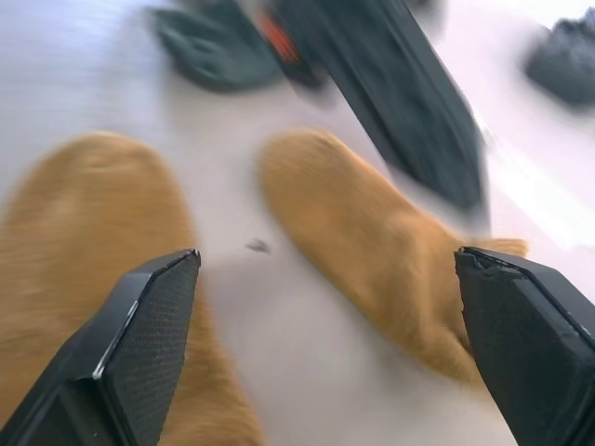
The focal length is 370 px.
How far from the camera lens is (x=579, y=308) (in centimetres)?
6.4

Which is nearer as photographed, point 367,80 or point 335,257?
point 367,80

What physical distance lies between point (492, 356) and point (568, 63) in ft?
1.324

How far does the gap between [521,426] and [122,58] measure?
0.248m

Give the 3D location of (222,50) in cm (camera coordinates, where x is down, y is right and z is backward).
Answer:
(-10.9, -4.4, -23.1)

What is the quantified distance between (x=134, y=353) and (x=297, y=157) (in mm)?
135

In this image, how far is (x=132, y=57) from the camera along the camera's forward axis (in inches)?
8.64

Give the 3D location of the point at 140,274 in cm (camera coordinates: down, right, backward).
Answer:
(1.1, -3.1, -7.6)

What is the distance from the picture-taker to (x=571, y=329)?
0.060m

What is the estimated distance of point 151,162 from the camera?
152mm

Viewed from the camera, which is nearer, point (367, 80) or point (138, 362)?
point (138, 362)

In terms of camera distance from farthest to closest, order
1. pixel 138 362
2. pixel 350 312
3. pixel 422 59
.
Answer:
pixel 350 312
pixel 422 59
pixel 138 362

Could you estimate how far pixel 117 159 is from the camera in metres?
0.145

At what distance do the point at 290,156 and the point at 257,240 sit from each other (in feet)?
0.155

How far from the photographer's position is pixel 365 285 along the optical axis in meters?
0.156

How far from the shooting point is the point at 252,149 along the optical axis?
0.657 feet

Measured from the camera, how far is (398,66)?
0.120m

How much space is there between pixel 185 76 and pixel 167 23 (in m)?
0.035

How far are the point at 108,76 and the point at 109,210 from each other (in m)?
0.115

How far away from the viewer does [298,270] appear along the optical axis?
16.1cm

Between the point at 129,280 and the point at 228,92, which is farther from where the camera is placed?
the point at 228,92

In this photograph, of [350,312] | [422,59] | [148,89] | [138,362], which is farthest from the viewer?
[148,89]

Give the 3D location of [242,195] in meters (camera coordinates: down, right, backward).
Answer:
(-0.013, -0.024, -0.178)
